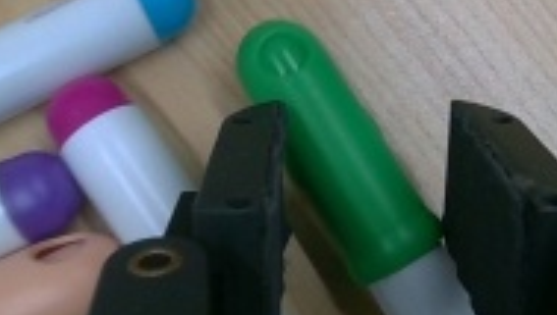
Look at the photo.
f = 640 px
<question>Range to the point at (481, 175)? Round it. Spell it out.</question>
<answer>eight centimetres</answer>
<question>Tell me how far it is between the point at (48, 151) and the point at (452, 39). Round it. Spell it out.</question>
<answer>eight centimetres</answer>
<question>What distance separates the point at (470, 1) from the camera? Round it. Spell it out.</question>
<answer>twelve centimetres</answer>
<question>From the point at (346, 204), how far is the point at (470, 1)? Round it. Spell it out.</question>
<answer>six centimetres</answer>
